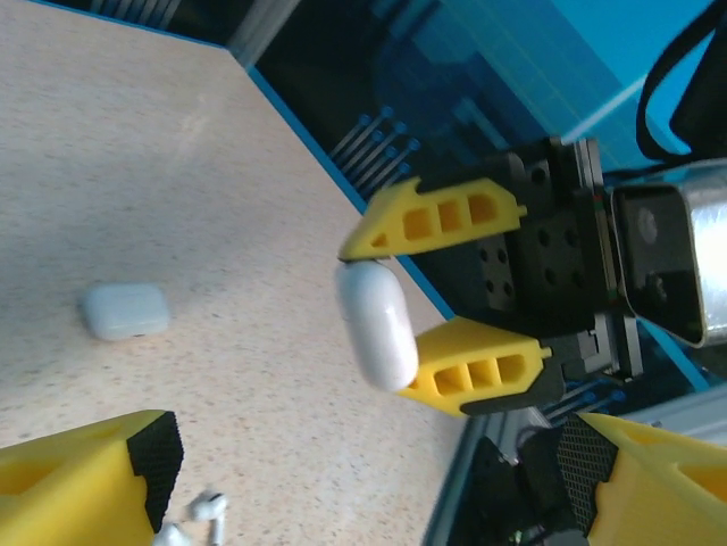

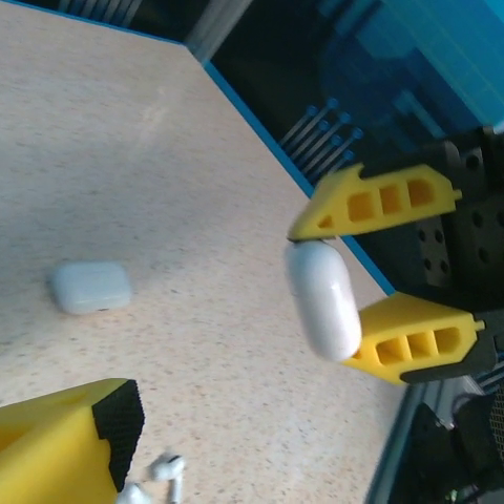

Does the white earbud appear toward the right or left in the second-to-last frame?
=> left
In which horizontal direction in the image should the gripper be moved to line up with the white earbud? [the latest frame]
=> left
